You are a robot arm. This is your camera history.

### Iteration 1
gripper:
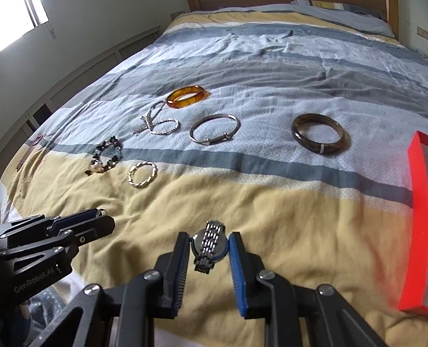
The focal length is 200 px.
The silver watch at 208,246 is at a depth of 0.111 metres.

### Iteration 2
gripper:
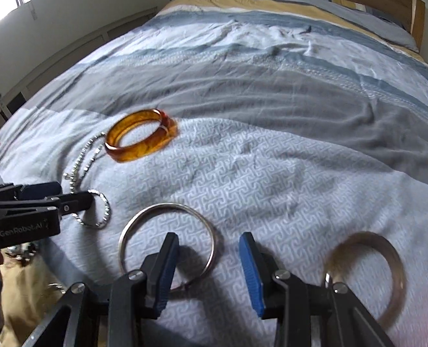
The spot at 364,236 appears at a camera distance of 0.106 metres.
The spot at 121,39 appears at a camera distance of 0.645 metres.
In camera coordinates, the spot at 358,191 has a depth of 0.131 metres.
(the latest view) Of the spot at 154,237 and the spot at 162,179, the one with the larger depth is the spot at 162,179.
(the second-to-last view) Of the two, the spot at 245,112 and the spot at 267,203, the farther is the spot at 245,112.
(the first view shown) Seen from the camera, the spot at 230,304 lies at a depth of 0.121 metres.
